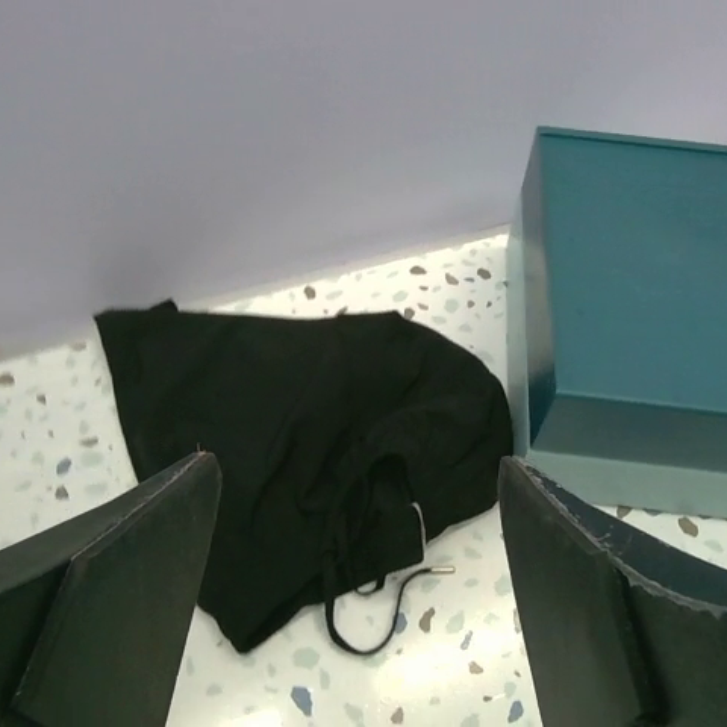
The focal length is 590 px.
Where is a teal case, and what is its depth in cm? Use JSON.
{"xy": [685, 356], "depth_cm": 42.6}
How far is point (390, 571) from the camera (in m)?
0.45
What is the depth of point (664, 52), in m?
0.66
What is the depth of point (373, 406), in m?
0.54
